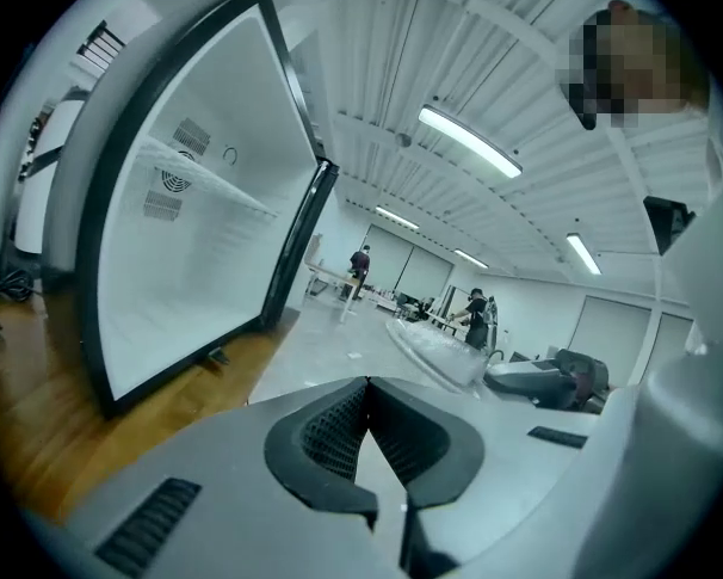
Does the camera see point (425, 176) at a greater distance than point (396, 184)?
no
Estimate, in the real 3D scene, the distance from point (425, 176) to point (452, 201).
approx. 0.90 m
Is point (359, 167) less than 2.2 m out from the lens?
no
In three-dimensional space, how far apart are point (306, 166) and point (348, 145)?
approx. 3.59 m
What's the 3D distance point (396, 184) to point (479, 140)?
approx. 2.65 m
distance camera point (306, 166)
approx. 0.48 m
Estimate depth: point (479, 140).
approx. 1.43 m
